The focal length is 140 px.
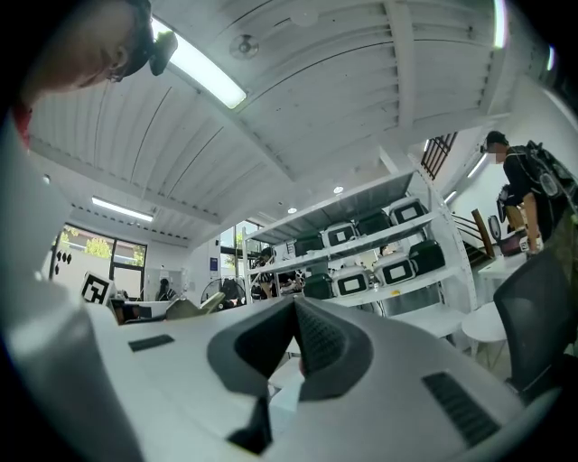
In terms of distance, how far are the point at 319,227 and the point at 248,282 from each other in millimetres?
1110

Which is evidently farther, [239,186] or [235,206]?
[235,206]

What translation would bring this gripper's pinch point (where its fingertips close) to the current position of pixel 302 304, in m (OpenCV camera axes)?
(0.014, 0.005, -0.010)

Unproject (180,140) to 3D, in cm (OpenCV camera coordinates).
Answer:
(-139.5, -109.4, 120.6)

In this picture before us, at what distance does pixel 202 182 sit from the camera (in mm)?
1945

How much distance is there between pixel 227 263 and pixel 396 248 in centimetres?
631.4

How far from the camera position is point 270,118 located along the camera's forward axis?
1.31 meters

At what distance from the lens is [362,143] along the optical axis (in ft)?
5.71

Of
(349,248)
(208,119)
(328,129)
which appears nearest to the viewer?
(349,248)

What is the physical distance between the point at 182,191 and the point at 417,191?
348.0 cm

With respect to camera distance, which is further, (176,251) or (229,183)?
(176,251)

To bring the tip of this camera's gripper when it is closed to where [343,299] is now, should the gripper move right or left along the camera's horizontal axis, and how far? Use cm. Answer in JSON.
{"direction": "right", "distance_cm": 41.3}

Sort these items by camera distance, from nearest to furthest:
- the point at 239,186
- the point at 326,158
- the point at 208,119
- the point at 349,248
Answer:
the point at 349,248, the point at 208,119, the point at 326,158, the point at 239,186

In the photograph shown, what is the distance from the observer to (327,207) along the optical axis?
129.0 cm

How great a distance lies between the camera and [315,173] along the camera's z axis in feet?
6.65

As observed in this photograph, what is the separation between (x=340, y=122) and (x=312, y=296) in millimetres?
2111

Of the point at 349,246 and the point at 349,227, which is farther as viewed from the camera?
the point at 349,227

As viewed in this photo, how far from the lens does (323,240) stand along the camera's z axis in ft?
4.22

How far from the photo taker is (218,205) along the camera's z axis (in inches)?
101.72

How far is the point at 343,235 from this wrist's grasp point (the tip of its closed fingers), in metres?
1.19

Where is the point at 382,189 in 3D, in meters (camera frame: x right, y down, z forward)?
(0.838, -0.368, 1.124)

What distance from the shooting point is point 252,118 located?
1.26 m

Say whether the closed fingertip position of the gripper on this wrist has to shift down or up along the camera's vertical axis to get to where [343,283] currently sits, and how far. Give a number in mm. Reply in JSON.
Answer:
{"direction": "down", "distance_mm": 431}

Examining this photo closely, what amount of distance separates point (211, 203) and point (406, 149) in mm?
3434

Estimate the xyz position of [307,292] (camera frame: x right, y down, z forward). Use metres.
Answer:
(0.139, 0.635, 1.272)

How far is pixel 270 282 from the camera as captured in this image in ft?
6.63

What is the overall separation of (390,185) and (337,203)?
53.0 cm
